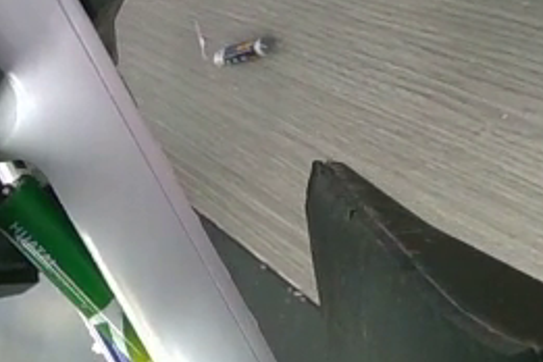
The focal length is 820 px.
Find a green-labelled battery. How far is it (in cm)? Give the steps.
Position in the image: (30, 215)
Opposite edges: (5, 187), (143, 343)
Span in the image = √((143 - 5)² + (343 - 187)²) = 208 px
Physical span ≈ 3.7 cm
Depth = focal length · physical span / span in the image = 820 · 3.7 / 208 = 14.6 cm
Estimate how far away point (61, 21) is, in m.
0.13
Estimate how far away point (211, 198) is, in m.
0.47
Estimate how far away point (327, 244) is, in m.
0.13
